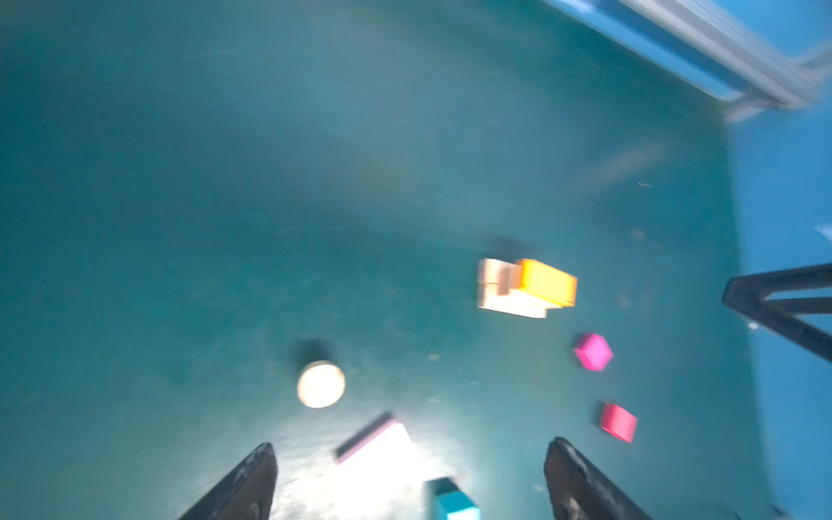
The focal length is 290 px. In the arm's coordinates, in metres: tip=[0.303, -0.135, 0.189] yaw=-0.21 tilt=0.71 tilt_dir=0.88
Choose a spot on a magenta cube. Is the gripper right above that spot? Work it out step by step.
Magenta cube: pixel (593, 351)
Going straight down, the gripper lands at: (336, 384)
Offset right in the picture ≈ 0.318 m
Offset up in the picture ≈ 0.017 m
Picture right, in the arm's axes = (cos(yaw), sin(yaw)) = (cos(-0.21), sin(-0.21)) = (0.978, -0.208)
Picture up, in the arm's axes = (-sin(yaw), cos(yaw)) = (0.208, 0.978)
Move = offset right · picture right + offset up · picture up = 0.318 · (0.978, -0.208) + 0.017 · (0.208, 0.978) = (0.315, -0.050) m
New position = tip + move = (0.303, -0.135) + (0.315, -0.050) = (0.618, -0.185) m
Distance to move = √(0.315² + (-0.050)²) = 0.319 m
Lined up (within 0.02 m)? 0.319 ≥ 0.02, so no
